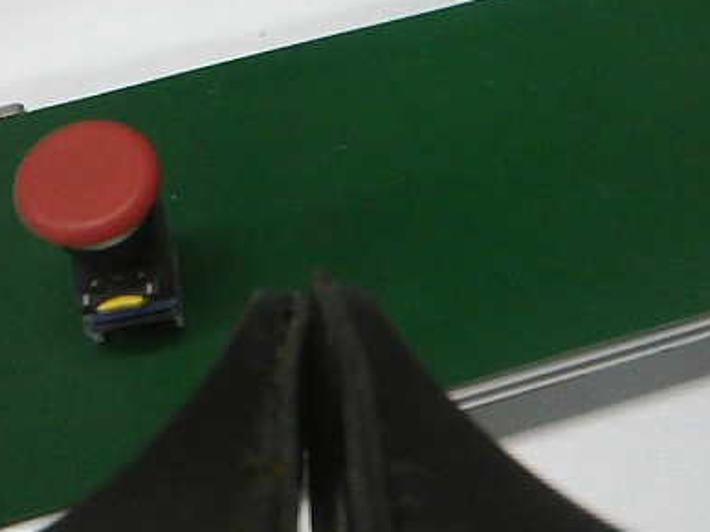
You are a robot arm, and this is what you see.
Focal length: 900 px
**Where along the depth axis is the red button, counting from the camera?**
23.4 centimetres

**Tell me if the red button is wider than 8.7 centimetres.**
no

